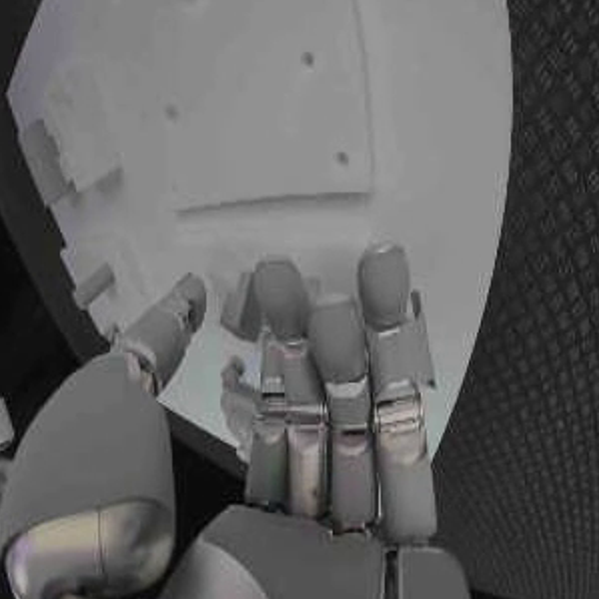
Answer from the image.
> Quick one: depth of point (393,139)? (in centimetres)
9.7 cm.
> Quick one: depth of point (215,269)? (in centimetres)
15.5 cm.
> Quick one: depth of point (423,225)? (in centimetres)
10.8 cm.
